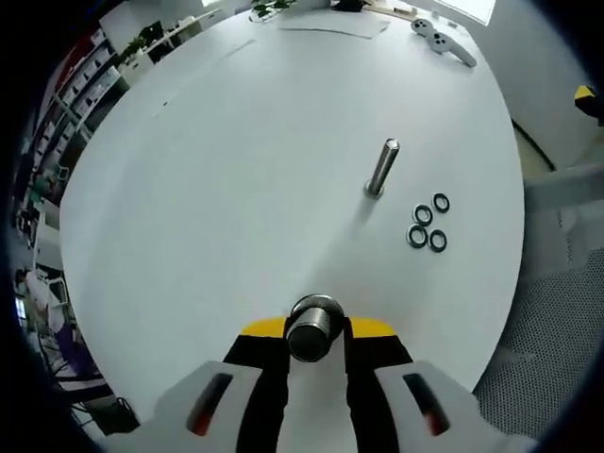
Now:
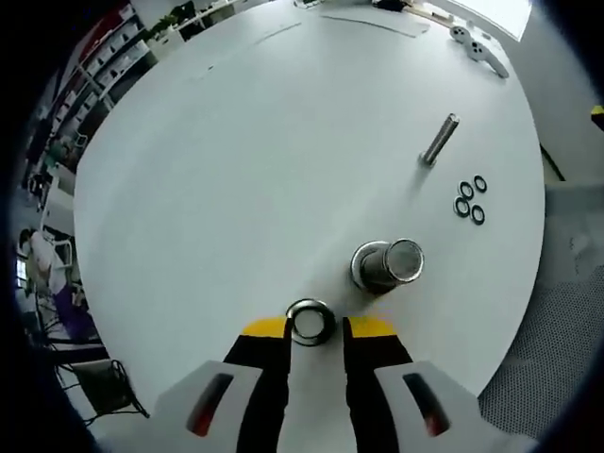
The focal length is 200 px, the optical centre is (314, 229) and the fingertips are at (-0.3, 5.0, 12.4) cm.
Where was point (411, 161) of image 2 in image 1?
[359, 189]
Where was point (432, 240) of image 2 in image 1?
[390, 272]
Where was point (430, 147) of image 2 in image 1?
[374, 177]
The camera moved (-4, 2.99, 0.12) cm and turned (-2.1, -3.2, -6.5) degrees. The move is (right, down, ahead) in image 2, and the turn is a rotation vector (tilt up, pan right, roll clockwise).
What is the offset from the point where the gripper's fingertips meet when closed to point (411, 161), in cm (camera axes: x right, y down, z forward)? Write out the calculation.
Same point in image 1: (359, 189)
Lens distortion: too large to triangulate
Depth ≈ 15.8 cm
Right of the camera ≈ 8.8 cm
Down from the camera ≈ -6.1 cm
From the fingertips = (right, down, depth) − fingertips = (8.8, -6.1, 15.8) − (-0.3, 5.0, 12.4) = (9.1, -11.1, 3.4) cm
Between the fingers? no
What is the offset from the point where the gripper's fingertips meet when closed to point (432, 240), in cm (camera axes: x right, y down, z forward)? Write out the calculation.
Same point in image 1: (390, 272)
Lens distortion: too large to triangulate
Depth ≈ 13.9 cm
Right of the camera ≈ 9.4 cm
Down from the camera ≈ 0.8 cm
From the fingertips = (right, down, depth) − fingertips = (9.4, 0.8, 13.9) − (-0.3, 5.0, 12.4) = (9.7, -4.2, 1.5) cm
Between the fingers? no
